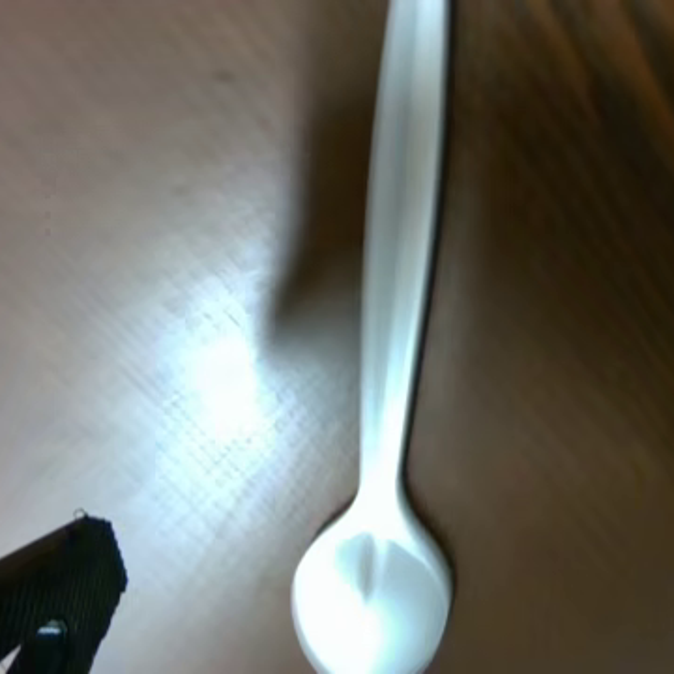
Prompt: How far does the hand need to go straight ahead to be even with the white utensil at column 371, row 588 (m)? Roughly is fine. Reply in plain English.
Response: The white utensil at column 371, row 588: 0.03 m.

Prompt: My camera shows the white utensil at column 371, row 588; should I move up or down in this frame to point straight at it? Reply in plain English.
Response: Down in the wrist-cam view.

